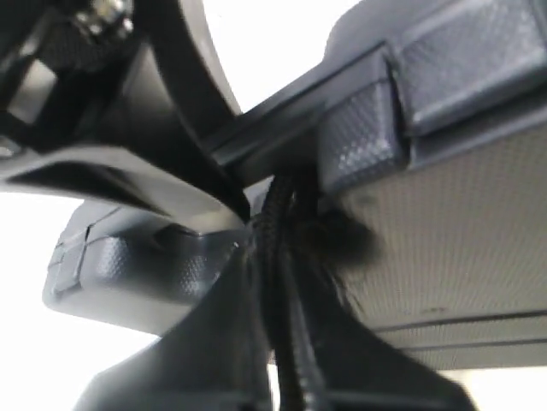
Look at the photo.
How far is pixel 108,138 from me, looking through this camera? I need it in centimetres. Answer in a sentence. From the look of it, pixel 108,138 is 7.8 cm from the camera.
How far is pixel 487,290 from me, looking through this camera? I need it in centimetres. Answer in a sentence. From the look of it, pixel 487,290 is 13.3 cm from the camera.
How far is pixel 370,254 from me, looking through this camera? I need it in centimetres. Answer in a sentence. From the look of it, pixel 370,254 is 11.8 cm from the camera.
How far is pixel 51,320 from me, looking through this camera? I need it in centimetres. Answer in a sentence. From the look of it, pixel 51,320 is 46.5 cm from the camera.
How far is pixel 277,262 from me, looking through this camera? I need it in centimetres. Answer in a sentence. From the look of it, pixel 277,262 is 10.6 cm from the camera.
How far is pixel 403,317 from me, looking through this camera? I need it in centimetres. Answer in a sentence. From the look of it, pixel 403,317 is 16.7 cm from the camera.
